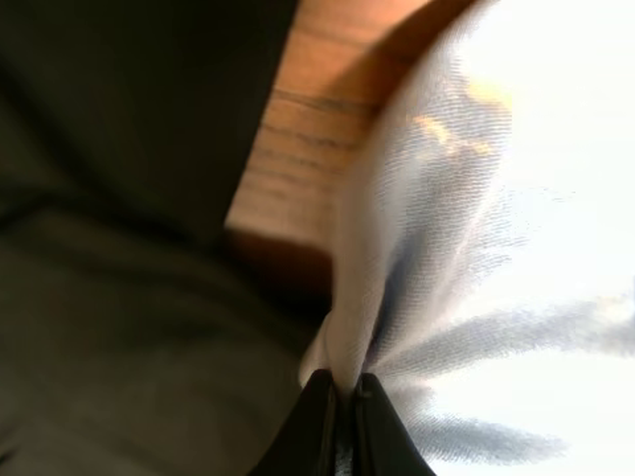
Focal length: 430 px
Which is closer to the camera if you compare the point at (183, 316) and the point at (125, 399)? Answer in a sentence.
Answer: The nearer one is the point at (183, 316).
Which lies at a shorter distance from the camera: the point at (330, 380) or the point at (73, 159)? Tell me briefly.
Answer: The point at (330, 380), it seems.
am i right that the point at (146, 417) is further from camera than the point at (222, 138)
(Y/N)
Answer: Y
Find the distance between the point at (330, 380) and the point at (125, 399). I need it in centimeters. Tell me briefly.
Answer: About 13.3 cm apart.
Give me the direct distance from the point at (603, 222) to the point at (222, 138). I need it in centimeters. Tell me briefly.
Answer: Roughly 12.1 cm.
